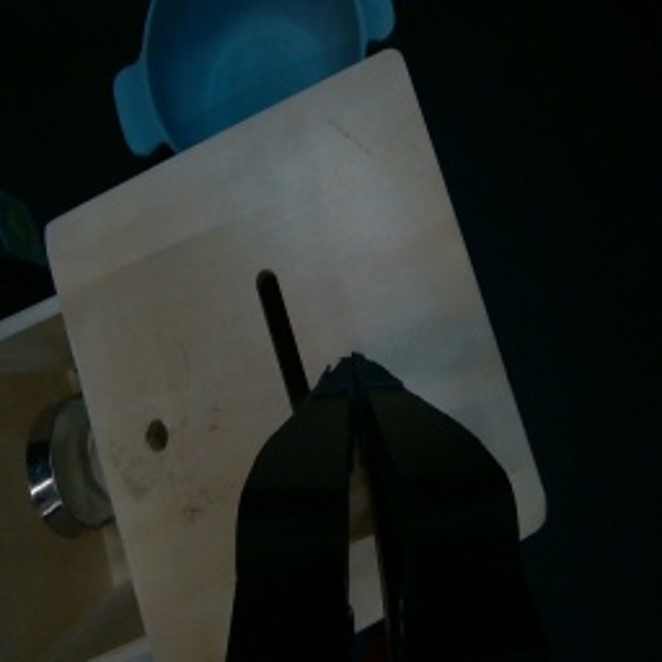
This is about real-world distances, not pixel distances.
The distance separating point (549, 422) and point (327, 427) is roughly 19.2 cm.
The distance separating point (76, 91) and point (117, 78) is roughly 8.1 cm.
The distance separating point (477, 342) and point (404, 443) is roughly 6.2 cm.
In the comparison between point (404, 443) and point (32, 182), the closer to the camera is point (404, 443).
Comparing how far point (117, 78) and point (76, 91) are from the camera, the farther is point (76, 91).
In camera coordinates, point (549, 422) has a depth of 23.5 cm.
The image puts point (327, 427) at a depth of 9.5 cm.
